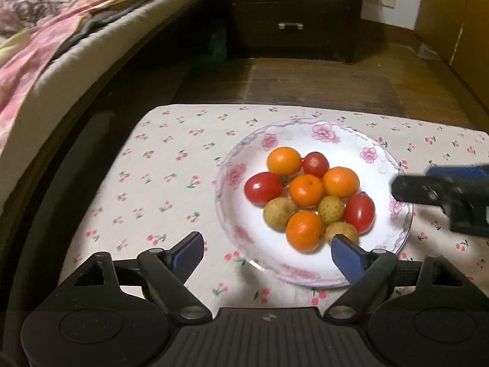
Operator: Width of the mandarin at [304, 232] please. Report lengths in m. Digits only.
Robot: 0.031
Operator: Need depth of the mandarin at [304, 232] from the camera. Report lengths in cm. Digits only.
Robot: 19.8
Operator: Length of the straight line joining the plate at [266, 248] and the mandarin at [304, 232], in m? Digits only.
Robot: 0.037
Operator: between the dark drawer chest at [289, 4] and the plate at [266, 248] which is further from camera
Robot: dark drawer chest
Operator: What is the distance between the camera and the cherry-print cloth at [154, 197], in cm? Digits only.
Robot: 25.7
